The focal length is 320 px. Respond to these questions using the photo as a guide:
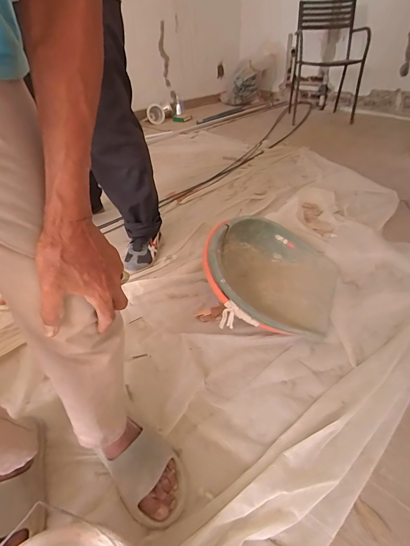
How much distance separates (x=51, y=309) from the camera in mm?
342

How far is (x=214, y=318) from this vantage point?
0.944 m

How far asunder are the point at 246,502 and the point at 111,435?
0.847 feet

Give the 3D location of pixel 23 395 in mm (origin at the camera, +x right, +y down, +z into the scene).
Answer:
(-432, 291, 760)

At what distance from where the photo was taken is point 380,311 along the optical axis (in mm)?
974

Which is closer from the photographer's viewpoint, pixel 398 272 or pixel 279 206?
pixel 398 272

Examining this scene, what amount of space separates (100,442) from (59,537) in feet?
0.521

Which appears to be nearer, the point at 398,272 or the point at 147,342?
the point at 147,342

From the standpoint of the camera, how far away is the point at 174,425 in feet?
2.288

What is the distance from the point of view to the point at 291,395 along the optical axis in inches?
29.24

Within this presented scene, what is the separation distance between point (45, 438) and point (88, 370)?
0.355 meters

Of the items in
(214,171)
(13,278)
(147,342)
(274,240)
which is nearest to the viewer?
(13,278)

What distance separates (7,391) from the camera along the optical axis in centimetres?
75.8

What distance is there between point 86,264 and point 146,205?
83.2 centimetres

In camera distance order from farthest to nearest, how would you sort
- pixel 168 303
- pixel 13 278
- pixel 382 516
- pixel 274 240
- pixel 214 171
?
pixel 214 171 > pixel 274 240 > pixel 168 303 > pixel 382 516 > pixel 13 278

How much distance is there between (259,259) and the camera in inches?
44.67

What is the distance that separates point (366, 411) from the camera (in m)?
0.692

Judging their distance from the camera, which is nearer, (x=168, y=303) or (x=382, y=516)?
(x=382, y=516)

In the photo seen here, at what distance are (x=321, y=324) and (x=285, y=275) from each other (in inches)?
9.77

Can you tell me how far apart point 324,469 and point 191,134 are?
7.557 ft

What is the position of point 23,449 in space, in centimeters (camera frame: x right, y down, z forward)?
(-29.9, 29.1, 52.7)

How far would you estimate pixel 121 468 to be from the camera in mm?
596

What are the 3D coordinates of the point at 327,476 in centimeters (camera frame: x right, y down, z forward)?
(22.5, 37.5, 58.8)
